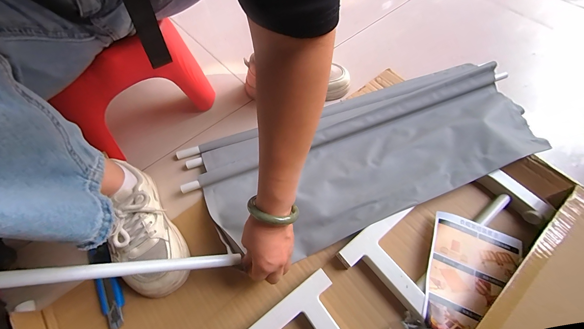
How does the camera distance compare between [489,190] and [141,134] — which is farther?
[141,134]

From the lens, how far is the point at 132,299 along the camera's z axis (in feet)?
1.315

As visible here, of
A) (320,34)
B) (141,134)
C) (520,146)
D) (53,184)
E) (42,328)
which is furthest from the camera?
(141,134)

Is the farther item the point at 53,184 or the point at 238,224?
the point at 238,224

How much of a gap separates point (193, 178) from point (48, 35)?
12.28 inches

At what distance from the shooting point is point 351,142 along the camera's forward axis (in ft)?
1.771

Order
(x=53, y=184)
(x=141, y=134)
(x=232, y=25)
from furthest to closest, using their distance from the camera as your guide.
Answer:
(x=232, y=25)
(x=141, y=134)
(x=53, y=184)

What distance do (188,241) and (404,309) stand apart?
37.1cm

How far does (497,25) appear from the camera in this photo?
2.651ft

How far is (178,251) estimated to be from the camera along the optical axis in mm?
413

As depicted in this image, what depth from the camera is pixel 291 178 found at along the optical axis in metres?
0.298

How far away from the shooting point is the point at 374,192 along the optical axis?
46.2 centimetres

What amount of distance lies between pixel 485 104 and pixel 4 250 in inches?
38.07

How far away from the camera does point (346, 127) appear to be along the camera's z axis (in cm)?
53.0

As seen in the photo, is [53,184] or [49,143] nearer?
[49,143]

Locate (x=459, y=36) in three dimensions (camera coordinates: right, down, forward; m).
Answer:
(0.539, -0.411, 0.819)

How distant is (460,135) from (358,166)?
0.718ft

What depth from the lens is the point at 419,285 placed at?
389mm

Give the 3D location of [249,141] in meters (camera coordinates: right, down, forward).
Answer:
(-0.085, -0.045, 0.505)

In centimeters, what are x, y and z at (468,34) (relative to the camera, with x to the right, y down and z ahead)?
(56.9, -41.9, 82.0)

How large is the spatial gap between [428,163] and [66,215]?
20.93 inches

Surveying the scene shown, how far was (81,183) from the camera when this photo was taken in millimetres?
294

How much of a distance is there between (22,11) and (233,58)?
566 millimetres
